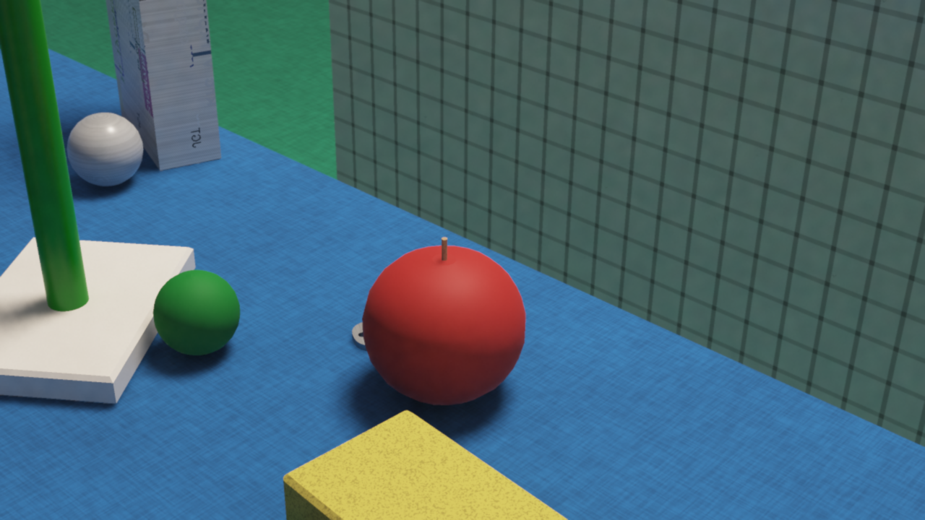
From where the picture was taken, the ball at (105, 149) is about 71.8 cm away.
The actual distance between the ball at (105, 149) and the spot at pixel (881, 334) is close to 54.7 cm.
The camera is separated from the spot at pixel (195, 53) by 73.8 cm.
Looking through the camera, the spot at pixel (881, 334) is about 90.3 cm away.
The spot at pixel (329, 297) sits 64.0 cm from the camera.
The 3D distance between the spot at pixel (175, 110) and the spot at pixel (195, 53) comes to 3.7 cm.
